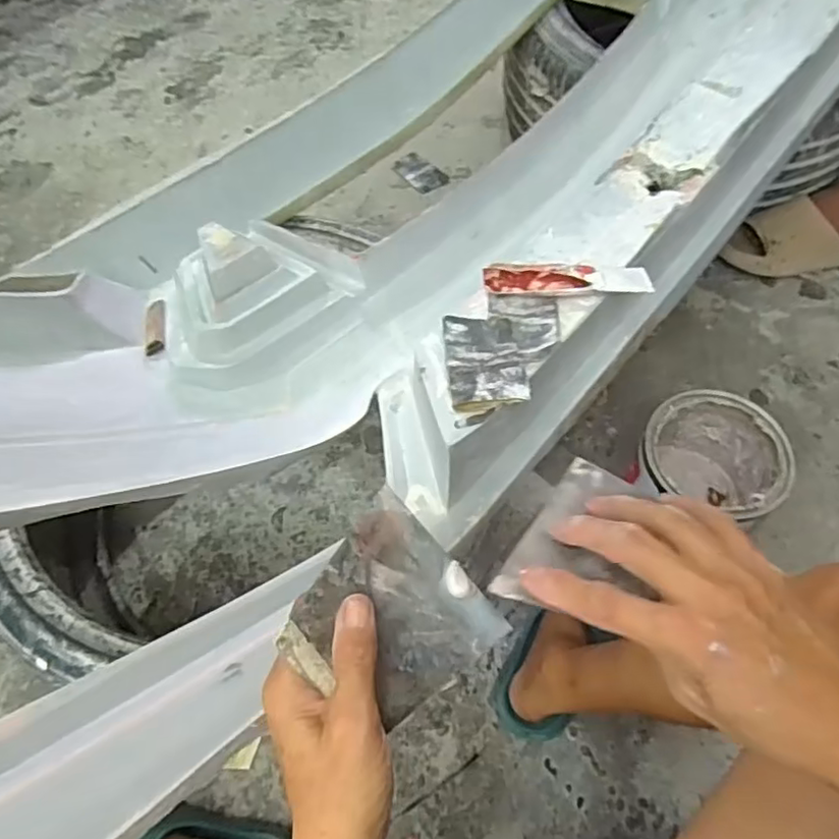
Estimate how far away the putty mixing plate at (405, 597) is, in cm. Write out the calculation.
Endpoints: (359, 516), (486, 654)
Physical size ≈ 9.9 cm
Apparent size = √((486 − 359)² + (654 − 516)²) = 188 px
Focal length ≈ 630 px
Depth = focal length × physical size ÷ apparent size = 630 × 9.9 ÷ 188 = 33.2 cm
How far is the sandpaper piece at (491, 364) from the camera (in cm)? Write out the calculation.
Endpoints: (475, 318), (475, 413)
Physical size ≈ 8.9 cm
Apparent size = 413 − 318 = 95 px
Depth = focal length × physical size ÷ apparent size = 630 × 8.9 ÷ 95 = 59.0 cm
